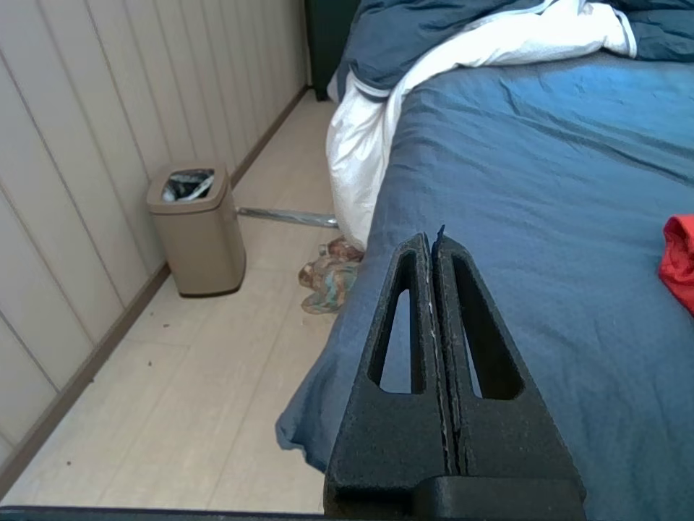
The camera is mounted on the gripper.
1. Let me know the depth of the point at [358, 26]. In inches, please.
40.5 in.
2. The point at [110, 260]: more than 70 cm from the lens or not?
Yes.
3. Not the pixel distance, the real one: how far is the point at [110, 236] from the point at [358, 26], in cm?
79.8 cm.
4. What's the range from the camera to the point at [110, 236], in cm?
125.4 cm.
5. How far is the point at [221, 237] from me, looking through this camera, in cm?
128.5 cm.
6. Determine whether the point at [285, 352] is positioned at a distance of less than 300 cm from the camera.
Yes.
